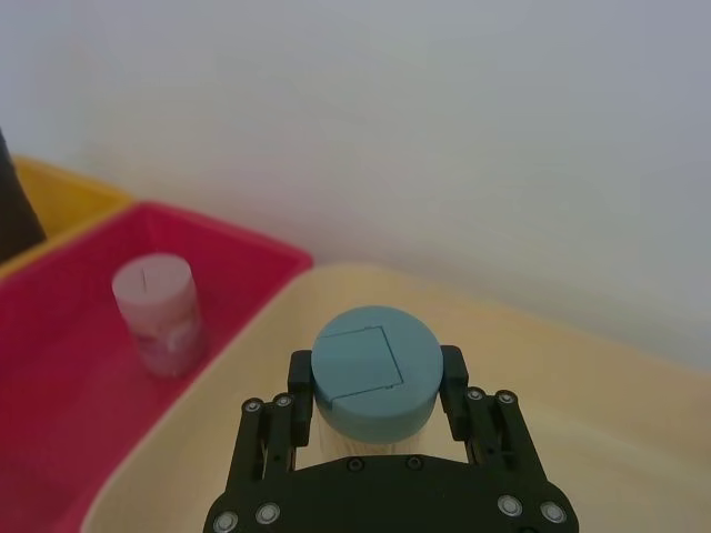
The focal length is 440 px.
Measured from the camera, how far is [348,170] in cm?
41.8

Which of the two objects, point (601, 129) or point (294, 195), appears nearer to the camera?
point (601, 129)

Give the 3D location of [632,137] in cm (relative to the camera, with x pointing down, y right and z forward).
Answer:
(-9.5, 20.1, 31.6)

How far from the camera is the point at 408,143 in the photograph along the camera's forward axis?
0.380m

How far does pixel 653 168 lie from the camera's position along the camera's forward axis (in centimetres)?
32.2

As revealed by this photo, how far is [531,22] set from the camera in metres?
0.299

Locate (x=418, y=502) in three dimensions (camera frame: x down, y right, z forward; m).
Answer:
(0.056, 0.014, 0.104)

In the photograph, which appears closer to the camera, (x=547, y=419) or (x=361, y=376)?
(x=361, y=376)

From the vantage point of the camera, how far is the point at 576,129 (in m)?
0.326

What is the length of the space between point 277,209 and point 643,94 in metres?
0.341

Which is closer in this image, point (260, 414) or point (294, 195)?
point (260, 414)

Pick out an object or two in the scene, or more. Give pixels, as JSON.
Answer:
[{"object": "blue-lidded clear jar", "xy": [372, 372]}]

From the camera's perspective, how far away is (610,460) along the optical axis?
336mm

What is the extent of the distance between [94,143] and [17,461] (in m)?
0.358

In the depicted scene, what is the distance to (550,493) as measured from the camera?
10.5cm

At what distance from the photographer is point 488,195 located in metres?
0.381

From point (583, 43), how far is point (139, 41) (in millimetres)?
390

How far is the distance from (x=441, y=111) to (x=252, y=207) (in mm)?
236
